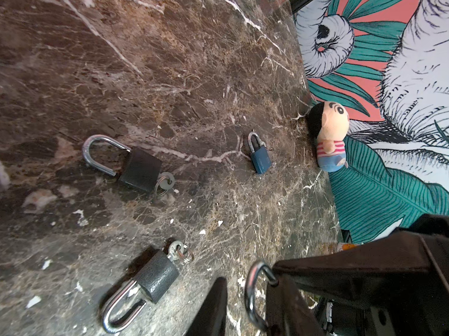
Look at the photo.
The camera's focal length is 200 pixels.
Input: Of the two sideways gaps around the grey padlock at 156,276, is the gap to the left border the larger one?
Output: No
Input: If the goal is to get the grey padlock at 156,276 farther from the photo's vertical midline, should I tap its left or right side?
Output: Right
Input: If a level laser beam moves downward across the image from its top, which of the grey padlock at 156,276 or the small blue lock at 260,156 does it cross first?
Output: The small blue lock
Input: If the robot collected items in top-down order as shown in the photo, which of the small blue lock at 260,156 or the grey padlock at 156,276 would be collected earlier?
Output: The small blue lock
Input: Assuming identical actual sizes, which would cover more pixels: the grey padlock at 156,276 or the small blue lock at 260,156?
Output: The grey padlock
